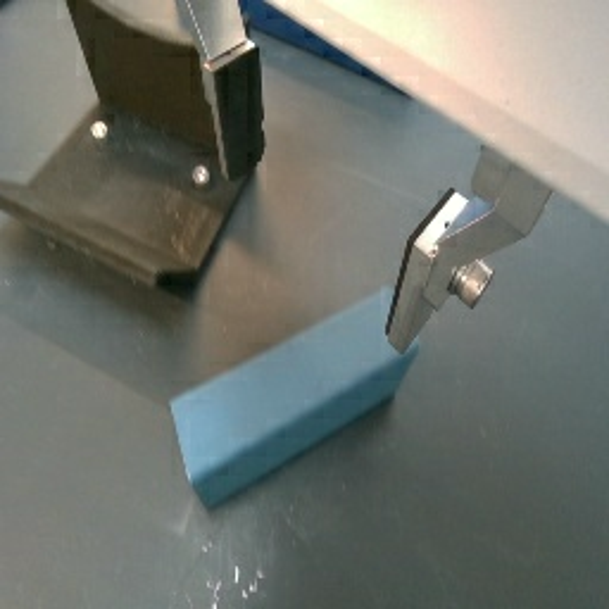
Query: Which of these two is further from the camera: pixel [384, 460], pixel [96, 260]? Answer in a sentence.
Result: From the camera's viewpoint, the farther of pixel [384, 460] and pixel [96, 260] is pixel [96, 260].
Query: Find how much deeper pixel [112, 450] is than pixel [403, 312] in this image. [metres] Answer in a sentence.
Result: How much farther pixel [112, 450] is than pixel [403, 312] from the camera: 0.049 meters.
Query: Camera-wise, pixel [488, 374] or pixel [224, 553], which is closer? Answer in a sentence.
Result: Pixel [488, 374] and pixel [224, 553] differ in depth, and the closer of them is pixel [224, 553].
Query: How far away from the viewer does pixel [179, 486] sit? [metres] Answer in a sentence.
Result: Pixel [179, 486] sits 0.166 meters from the camera.
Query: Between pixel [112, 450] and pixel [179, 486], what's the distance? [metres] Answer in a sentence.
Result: Pixel [112, 450] and pixel [179, 486] sit about 0.034 meters from each other.
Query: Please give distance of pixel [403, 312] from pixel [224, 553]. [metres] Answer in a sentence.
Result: The actual distance between pixel [403, 312] and pixel [224, 553] is close to 0.107 meters.
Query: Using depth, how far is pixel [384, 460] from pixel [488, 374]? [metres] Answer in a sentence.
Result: The actual distance between pixel [384, 460] and pixel [488, 374] is close to 0.069 meters.
